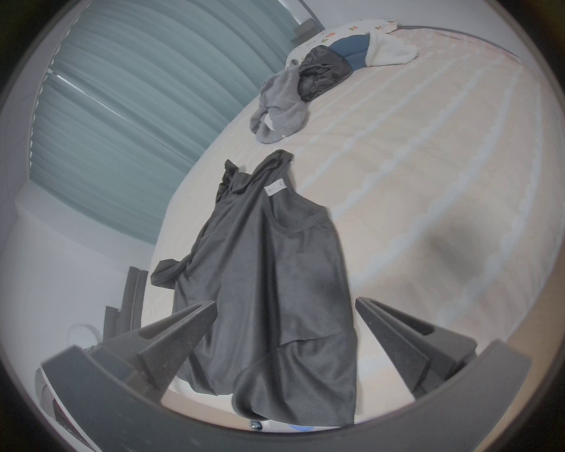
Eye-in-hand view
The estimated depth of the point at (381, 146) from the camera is 16.6 cm.
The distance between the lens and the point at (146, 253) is 189.4 cm.
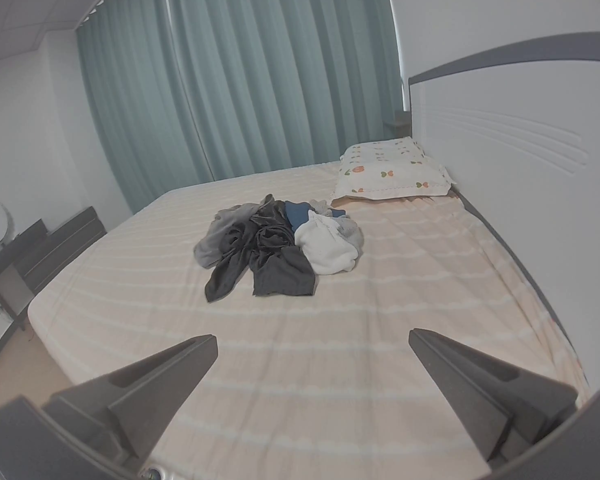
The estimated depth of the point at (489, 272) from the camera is 34.8 cm.
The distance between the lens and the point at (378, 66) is 113.5 cm.
